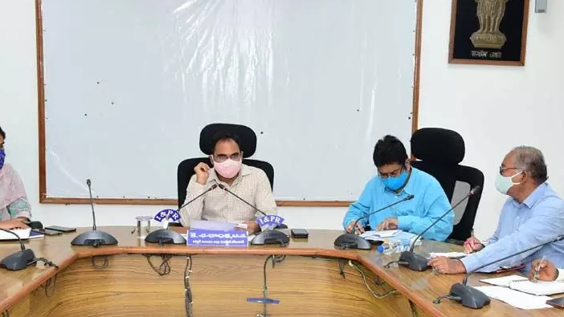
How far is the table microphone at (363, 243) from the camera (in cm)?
290.4
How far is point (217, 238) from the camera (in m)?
2.875
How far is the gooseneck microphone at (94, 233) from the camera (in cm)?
280.9
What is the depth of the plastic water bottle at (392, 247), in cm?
280.5
